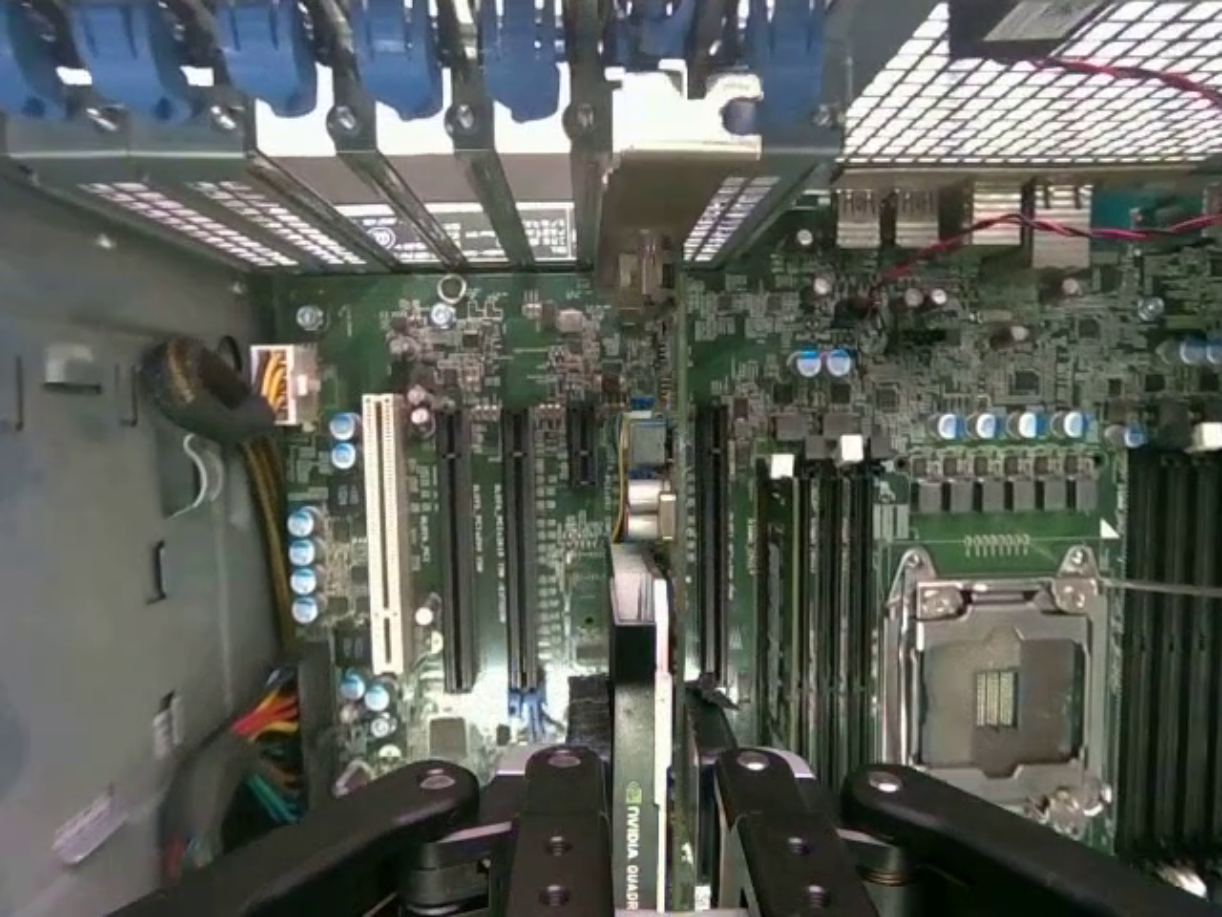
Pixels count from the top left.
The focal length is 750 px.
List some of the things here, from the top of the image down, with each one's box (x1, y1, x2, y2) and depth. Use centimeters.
blue plastic clip: [216, 0, 317, 118]; 11.2 cm
blue plastic clip: [349, 0, 443, 120]; 11.1 cm
blue plastic clip: [69, 0, 199, 124]; 11.2 cm
blue plastic clip: [479, 0, 559, 122]; 11.2 cm
blue plastic clip: [747, 0, 823, 130]; 11.5 cm
blue capacitor: [823, 348, 853, 378]; 23.1 cm
blue capacitor: [789, 350, 823, 378]; 23.2 cm
white pci slot: [361, 395, 411, 674]; 22.8 cm
black pcie slot: [693, 405, 729, 684]; 23.7 cm
black ram slot: [565, 405, 600, 489]; 23.7 cm
black pcie slot: [502, 409, 538, 692]; 23.8 cm
black ram slot: [437, 411, 477, 693]; 23.3 cm
blue capacitor: [328, 413, 361, 441]; 23.2 cm
blue capacitor: [330, 441, 359, 470]; 23.2 cm
blue capacitor: [286, 506, 323, 539]; 23.1 cm
blue capacitor: [290, 567, 317, 596]; 23.2 cm
blue capacitor: [292, 596, 321, 625]; 23.3 cm
blue capacitor: [338, 671, 367, 703]; 23.7 cm
blue capacitor: [365, 680, 393, 713]; 23.7 cm

